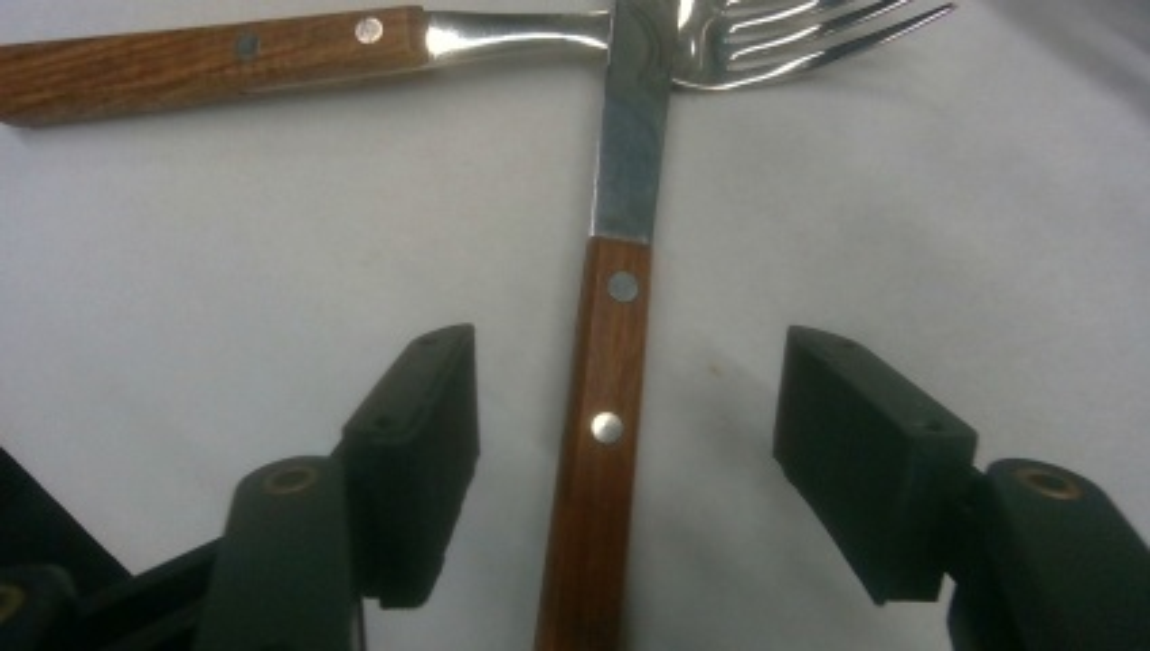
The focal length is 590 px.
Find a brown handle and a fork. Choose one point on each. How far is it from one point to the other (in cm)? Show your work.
Brown handle: at (584, 573), depth ≈ 11.0 cm
Fork: at (93, 77), depth ≈ 12.7 cm
Difference in the image plane ≈ 14.6 cm
Depth difference = 12.7 − 11.0 = 1.7 cm
Distance = √(difference in the image plane² + depth difference²) = √(14.6² + 1.7²) = 14.7 cm
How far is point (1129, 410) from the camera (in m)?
0.118
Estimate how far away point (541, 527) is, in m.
0.122
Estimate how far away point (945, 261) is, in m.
0.124
